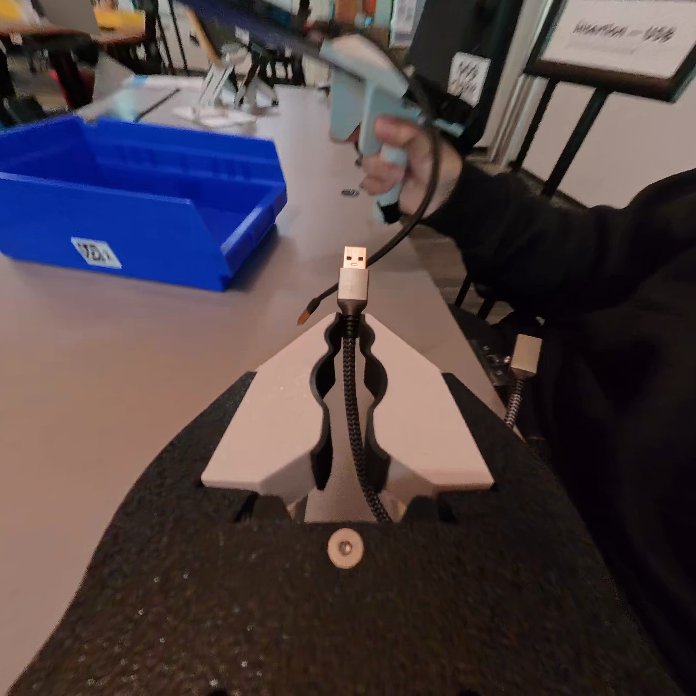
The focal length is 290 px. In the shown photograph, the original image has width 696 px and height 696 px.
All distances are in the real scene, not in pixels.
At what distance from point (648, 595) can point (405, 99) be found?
1.287 ft

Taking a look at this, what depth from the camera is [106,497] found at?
0.612 feet

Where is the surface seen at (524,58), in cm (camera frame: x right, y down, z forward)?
(173.1, -284.1, 286.6)

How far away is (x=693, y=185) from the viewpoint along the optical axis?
0.942 ft

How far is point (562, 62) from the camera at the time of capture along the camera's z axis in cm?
47.7

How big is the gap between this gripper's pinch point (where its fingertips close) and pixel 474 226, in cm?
25.3

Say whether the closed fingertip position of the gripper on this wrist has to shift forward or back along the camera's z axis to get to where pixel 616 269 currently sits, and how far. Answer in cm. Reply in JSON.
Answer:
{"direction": "forward", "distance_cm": 16.9}

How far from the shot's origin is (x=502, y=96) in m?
3.127

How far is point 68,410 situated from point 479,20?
45.2cm

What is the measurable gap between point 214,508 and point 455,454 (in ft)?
0.179

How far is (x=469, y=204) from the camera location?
12.24 inches

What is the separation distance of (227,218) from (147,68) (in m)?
4.760

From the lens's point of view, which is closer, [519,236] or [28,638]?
[28,638]

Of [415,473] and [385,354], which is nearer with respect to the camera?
[415,473]

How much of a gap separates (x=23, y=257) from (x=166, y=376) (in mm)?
263

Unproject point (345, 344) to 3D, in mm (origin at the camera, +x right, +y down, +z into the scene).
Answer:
(-1, -2, 143)

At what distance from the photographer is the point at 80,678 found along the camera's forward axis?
0.124ft

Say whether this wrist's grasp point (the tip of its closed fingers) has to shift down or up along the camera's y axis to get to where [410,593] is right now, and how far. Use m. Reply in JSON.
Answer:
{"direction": "down", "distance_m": 0.052}

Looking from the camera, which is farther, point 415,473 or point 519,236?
point 519,236

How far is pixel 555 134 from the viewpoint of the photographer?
272.5cm

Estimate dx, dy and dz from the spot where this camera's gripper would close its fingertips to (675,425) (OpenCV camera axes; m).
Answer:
(0.229, 0.069, 0.052)

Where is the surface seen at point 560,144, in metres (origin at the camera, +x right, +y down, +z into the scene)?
(1.947, -1.858, 2.670)

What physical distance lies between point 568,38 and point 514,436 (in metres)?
0.713

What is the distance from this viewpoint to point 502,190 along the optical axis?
31.3 cm

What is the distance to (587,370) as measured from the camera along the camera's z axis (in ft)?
0.929

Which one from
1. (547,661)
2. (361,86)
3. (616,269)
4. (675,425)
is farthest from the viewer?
(616,269)

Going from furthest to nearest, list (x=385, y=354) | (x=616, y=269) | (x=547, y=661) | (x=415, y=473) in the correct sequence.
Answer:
(x=616, y=269), (x=385, y=354), (x=415, y=473), (x=547, y=661)
